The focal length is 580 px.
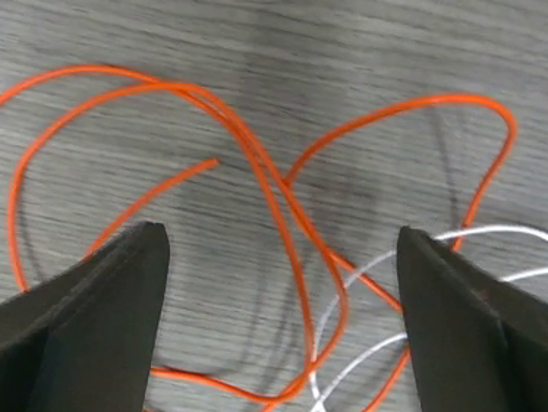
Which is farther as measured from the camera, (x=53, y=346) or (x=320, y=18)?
(x=320, y=18)

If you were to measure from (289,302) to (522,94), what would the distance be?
91mm

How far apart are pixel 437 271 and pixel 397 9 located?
0.078 m

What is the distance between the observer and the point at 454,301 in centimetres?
9.9

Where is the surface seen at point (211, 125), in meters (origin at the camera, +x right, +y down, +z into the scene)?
(-0.017, -0.023, 0.160)

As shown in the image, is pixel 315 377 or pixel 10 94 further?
pixel 315 377

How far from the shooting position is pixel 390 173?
0.164m

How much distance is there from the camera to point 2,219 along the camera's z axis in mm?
167

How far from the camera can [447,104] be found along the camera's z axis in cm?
15.9

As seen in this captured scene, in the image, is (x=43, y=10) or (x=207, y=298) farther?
(x=207, y=298)

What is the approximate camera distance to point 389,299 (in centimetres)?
17.4

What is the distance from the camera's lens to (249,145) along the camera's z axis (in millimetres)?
162

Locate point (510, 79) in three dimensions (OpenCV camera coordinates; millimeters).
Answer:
(67, -35, 157)

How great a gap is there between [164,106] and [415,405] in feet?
0.398

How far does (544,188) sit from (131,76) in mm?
123

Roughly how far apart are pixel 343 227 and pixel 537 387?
0.103 meters

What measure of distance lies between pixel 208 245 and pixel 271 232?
1.9cm

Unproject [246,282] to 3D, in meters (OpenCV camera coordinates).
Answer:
(-0.008, 0.022, 0.173)

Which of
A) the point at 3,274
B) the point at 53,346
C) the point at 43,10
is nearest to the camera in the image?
the point at 53,346

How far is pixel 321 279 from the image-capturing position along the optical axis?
17.3 cm

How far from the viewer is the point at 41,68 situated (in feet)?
0.508

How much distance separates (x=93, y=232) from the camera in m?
0.168

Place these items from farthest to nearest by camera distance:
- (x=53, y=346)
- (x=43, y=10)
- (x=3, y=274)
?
(x=3, y=274), (x=43, y=10), (x=53, y=346)
